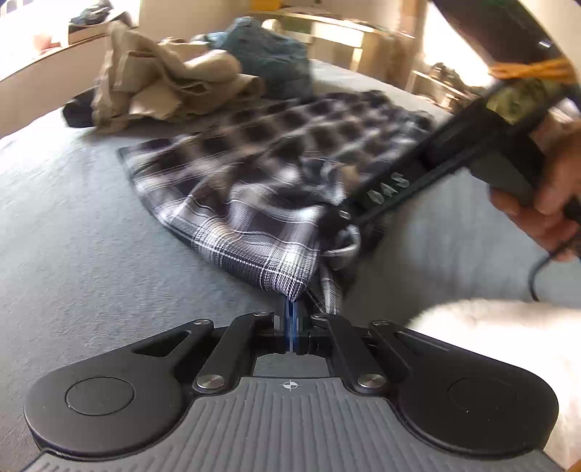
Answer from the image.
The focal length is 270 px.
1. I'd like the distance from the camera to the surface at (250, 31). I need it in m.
0.380
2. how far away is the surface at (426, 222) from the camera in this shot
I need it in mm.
269
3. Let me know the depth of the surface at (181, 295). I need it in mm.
178
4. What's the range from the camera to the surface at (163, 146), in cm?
27.0
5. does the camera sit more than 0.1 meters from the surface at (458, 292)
Yes.
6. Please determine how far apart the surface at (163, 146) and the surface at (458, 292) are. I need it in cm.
34.1
